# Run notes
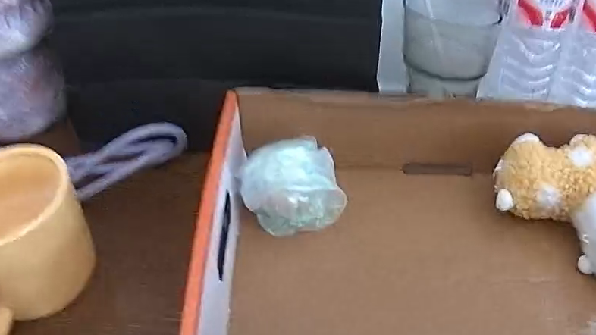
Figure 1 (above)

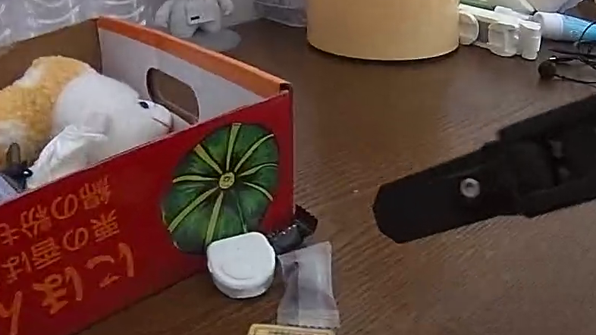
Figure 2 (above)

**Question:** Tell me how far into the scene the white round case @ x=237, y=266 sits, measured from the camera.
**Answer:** 235 mm.

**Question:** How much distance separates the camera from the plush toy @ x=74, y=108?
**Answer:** 306 mm.

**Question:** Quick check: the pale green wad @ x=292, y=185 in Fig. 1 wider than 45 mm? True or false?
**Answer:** True.

